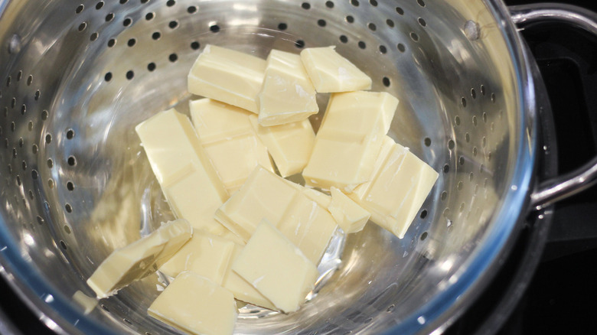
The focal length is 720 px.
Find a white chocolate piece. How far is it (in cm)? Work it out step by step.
Pixel: (182, 168)
Edge pixels: (154, 115), (216, 232)
Apparent size = sqrt((216 - 154)^2 + (232 - 115)^2) = 132 px
True size ≈ 5.0 cm
Depth = focal length * true size / apparent size = 720 * 5.0 / 132 = 27.3 cm
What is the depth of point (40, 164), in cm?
25.4
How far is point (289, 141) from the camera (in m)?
0.275
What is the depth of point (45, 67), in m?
0.254
